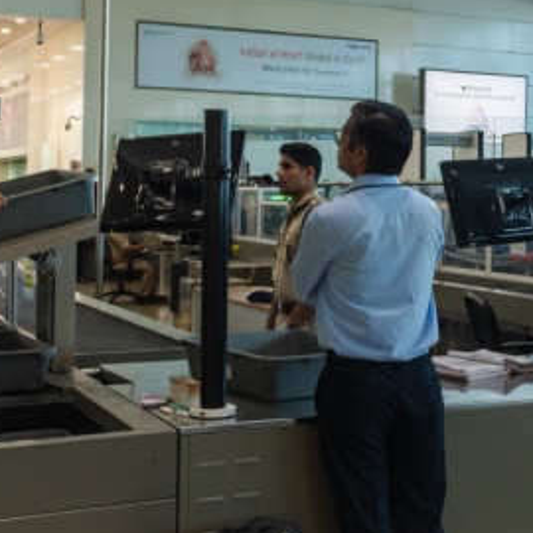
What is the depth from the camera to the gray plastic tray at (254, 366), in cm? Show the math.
Edges: (188, 370), (324, 361)
Actual size across the line of sight ≈ 36.2 cm
Size in pixels = √((324 - 188)² + (370 - 361)²) = 136 px
Focal length ≈ 1100 px
Distance from the camera = focal length × actual size / size in pixels = 1100 × 36.2 / 136 = 292.8 cm
